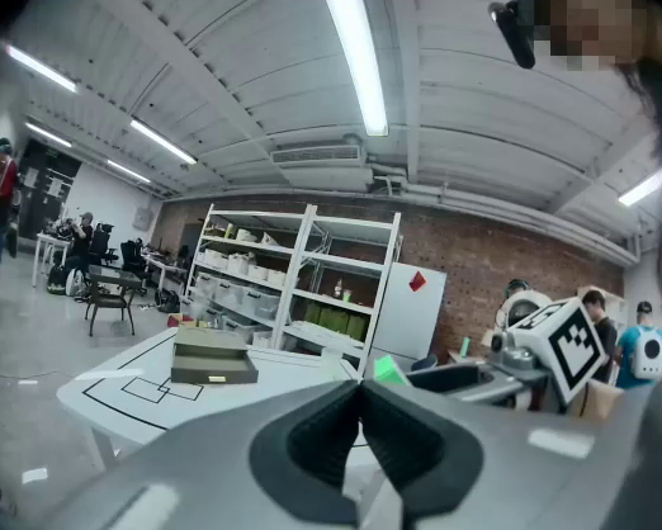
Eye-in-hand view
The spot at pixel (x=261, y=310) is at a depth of 2.09 m.
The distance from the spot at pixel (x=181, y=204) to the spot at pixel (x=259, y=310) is 4.74 m.
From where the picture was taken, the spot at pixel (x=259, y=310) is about 2.10 m away.
